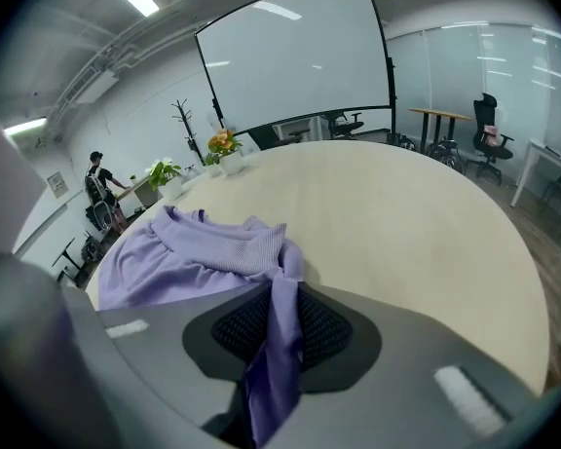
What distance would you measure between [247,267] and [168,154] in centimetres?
341.5

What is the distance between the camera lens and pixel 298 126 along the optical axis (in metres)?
1.693

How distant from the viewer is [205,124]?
7.247 feet

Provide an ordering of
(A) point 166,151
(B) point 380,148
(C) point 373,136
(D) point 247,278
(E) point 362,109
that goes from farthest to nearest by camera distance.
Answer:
(C) point 373,136, (A) point 166,151, (E) point 362,109, (B) point 380,148, (D) point 247,278

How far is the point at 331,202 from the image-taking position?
222 millimetres

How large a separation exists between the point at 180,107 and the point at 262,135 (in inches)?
85.31

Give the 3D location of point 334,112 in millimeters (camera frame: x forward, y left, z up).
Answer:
(752, -344, 713)

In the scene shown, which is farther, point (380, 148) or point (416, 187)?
point (380, 148)

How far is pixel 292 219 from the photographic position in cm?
21.6

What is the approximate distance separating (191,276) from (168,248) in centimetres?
7.5

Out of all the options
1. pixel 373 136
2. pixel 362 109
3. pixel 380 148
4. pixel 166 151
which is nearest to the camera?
pixel 380 148

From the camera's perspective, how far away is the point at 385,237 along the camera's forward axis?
14.8 centimetres

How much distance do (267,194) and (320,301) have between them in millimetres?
247

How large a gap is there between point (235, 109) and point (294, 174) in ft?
3.104

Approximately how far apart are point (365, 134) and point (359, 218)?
4114 mm

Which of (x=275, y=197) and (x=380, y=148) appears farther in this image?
(x=380, y=148)

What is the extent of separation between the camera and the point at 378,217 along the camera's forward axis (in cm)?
17.1

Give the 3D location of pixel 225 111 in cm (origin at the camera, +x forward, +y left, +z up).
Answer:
(87.7, 41.9, 82.4)

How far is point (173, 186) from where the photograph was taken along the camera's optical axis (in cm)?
44.1

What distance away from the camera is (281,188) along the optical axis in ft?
0.982

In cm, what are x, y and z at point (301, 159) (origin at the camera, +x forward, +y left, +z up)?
(41.2, -6.2, 19.5)

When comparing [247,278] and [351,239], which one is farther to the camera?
[351,239]

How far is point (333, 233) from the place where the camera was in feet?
0.576
